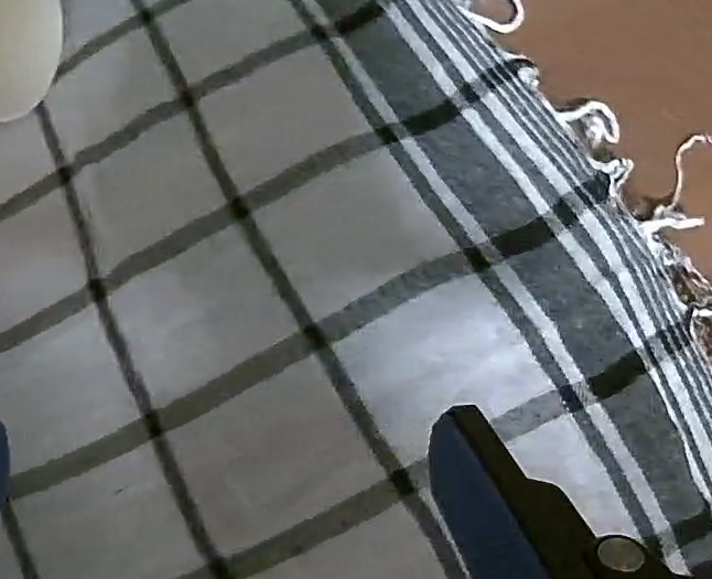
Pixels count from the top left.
I'd like the distance from the camera to the spot at pixel x=431, y=231.
[a] 12.0 cm
[b] 22.7 cm

b

I'd like the distance from the camera to the spot at pixel x=551, y=272.
[a] 21.9 cm
[b] 32.8 cm

a

I'd like the distance from the camera to the spot at pixel x=34, y=203.
[a] 24.0 cm
[b] 14.6 cm

a

I'd like the distance from the camera to the spot at pixel x=395, y=542.
[a] 19.4 cm
[b] 10.2 cm

a

I'd like the distance from the camera to the spot at pixel x=671, y=482.
[a] 13.5 cm
[b] 19.2 cm
[c] 27.3 cm

b

I'd like the distance from the camera to the spot at pixel x=435, y=47.
[a] 47.4 cm
[b] 25.1 cm
[c] 13.3 cm

b

